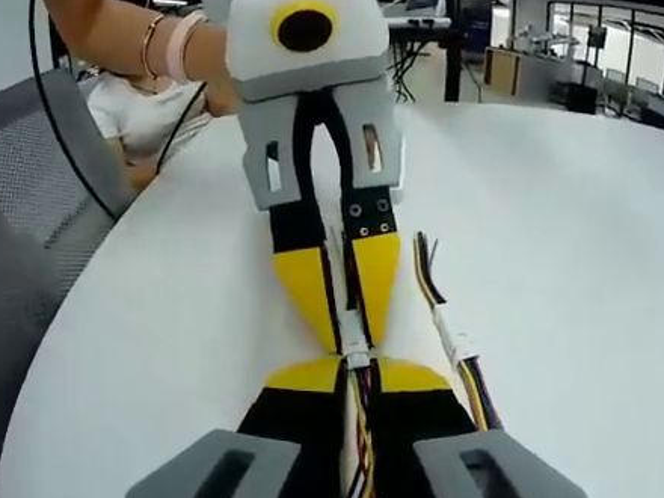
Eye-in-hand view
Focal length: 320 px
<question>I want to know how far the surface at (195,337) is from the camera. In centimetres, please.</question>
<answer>It's 15.2 centimetres away.</answer>
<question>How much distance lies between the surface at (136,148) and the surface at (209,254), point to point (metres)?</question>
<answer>approx 0.673 metres</answer>
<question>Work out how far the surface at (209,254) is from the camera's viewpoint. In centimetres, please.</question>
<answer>Close to 20.7 centimetres.</answer>
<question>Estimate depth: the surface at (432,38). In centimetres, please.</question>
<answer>Roughly 44.8 centimetres.</answer>
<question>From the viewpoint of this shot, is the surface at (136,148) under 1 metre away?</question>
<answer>Yes</answer>
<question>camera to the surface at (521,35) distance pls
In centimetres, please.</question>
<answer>Looks like 343.1 centimetres.</answer>
